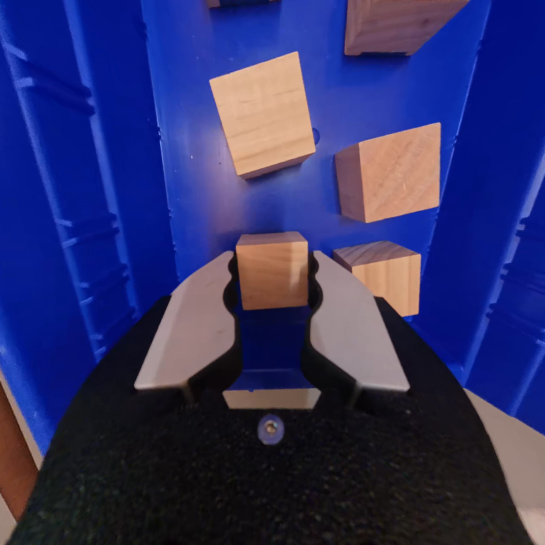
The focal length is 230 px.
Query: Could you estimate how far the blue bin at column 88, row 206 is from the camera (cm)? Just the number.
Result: 9.0
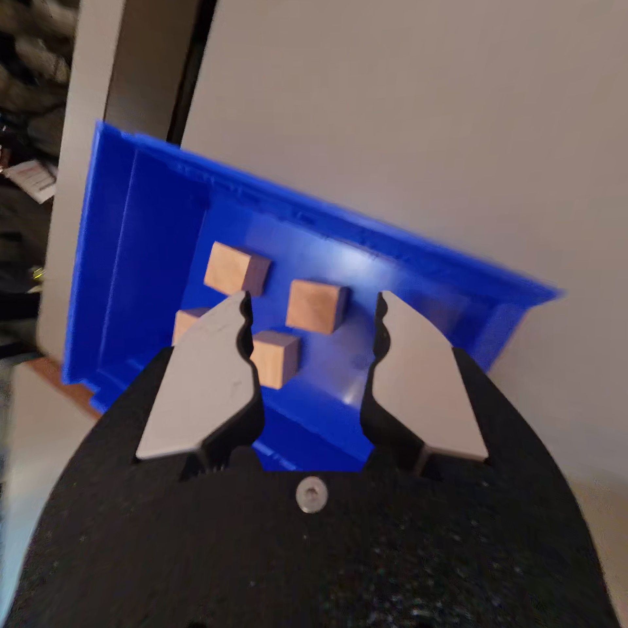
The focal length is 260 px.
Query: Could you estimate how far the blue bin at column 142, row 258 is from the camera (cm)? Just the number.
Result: 23.9
